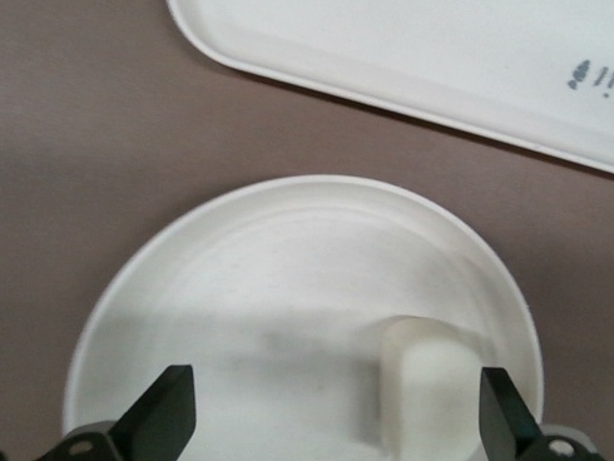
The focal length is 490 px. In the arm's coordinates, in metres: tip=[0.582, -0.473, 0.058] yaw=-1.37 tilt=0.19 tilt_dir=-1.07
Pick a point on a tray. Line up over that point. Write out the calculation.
Tray: at (590, 36)
Where the gripper would land: (321, 343)
Error right in the image ≈ 0.134 m
Error up in the image ≈ 0.144 m
Image right, in the arm's axes = (cos(yaw), sin(yaw)) = (cos(-1.37), sin(-1.37)) = (0.199, -0.980)
Image up, in the arm's axes = (-sin(yaw), cos(yaw)) = (0.980, 0.199)
Move = error right × image right + error up × image up = 0.134 × (0.199, -0.980) + 0.144 × (0.980, 0.199) = (0.168, -0.103) m
New position = tip + move = (0.582, -0.473) + (0.168, -0.103) = (0.750, -0.576) m
Distance to move = √(0.168² + (-0.103)²) = 0.197 m
Lined up before the move (within 0.02 m)? 0.197 ≥ 0.02, so no
